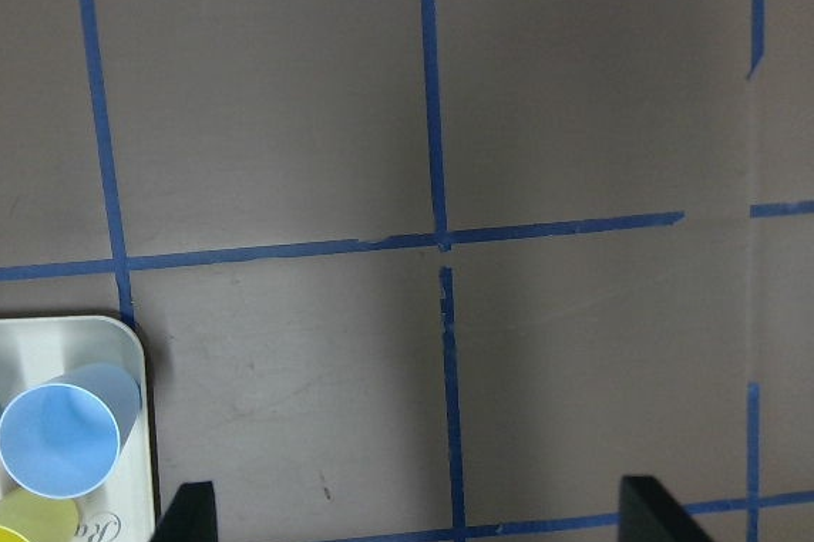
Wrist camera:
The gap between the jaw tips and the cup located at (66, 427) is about 39.8 centimeters.
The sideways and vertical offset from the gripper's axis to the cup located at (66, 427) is 23.0 centimeters left and 10.3 centimeters down.
